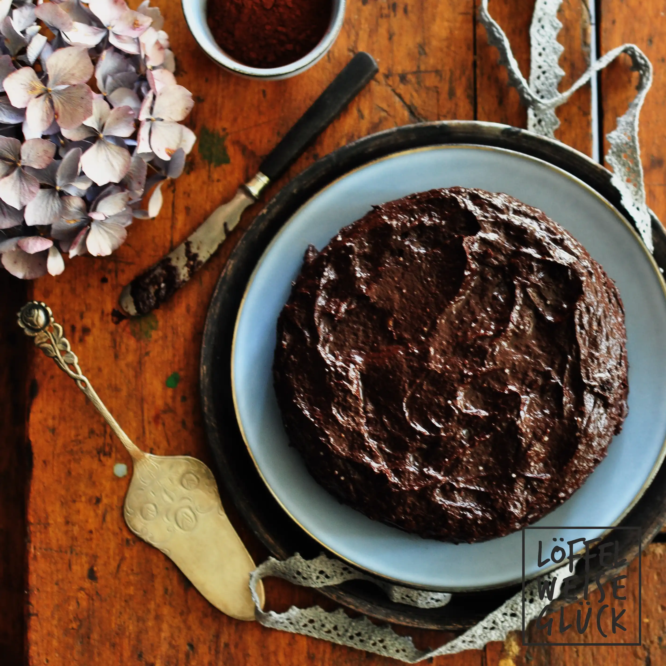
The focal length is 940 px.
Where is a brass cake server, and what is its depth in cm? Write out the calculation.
Position in the image: (164, 495)
Edge pixels: (26, 304), (252, 618)
Size in pixels = sqrt((252 - 26)**2 + (618 - 304)**2) = 387 px
Actual size ~ 23.3 cm
Distance = focal length * actual size / size in pixels = 940 * 23.3 / 387 = 56.6 cm
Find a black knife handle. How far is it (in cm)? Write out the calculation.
Position in the image: (320, 114)
Edge pixels: (266, 175), (371, 55)
Size in pixels = sqrt((371 - 266)**2 + (175 - 55)**2) = 159 px
Actual size ~ 9.8 cm
Distance = focal length * actual size / size in pixels = 940 * 9.8 / 159 = 57.9 cm
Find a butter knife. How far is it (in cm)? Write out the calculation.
Position in the image: (246, 193)
Edge pixels: (130, 315), (372, 57)
Size in pixels = sqrt((372 - 130)**2 + (315 - 57)**2) = 354 px
Actual size ~ 21.6 cm
Distance = focal length * actual size / size in pixels = 940 * 21.6 / 354 = 57.4 cm
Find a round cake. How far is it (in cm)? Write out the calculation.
Position in the image: (451, 363)
Edge pixels: (273, 368), (624, 360)
Size in pixels = sqrt((624 - 273)**2 + (368 - 360)**2) = 351 px
Actual size ~ 19.4 cm
Distance = focal length * actual size / size in pixels = 940 * 19.4 / 351 = 52.0 cm
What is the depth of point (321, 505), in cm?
54.9
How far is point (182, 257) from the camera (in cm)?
57.8
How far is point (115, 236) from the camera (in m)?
0.549
